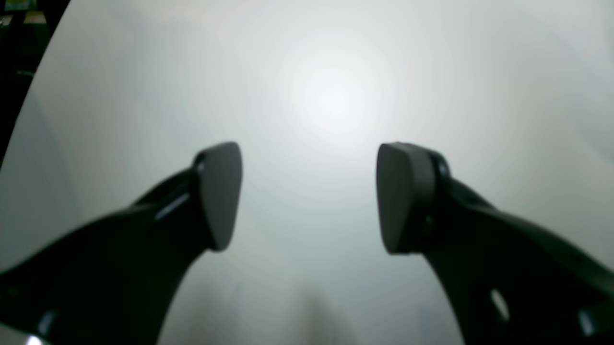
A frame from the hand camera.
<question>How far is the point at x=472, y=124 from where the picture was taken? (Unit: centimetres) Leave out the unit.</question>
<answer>24.5</answer>
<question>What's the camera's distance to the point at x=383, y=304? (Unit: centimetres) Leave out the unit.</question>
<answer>21.4</answer>
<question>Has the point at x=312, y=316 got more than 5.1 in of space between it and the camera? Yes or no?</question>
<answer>yes</answer>
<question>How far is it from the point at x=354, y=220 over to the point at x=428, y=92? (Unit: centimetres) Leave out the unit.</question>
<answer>14.4</answer>
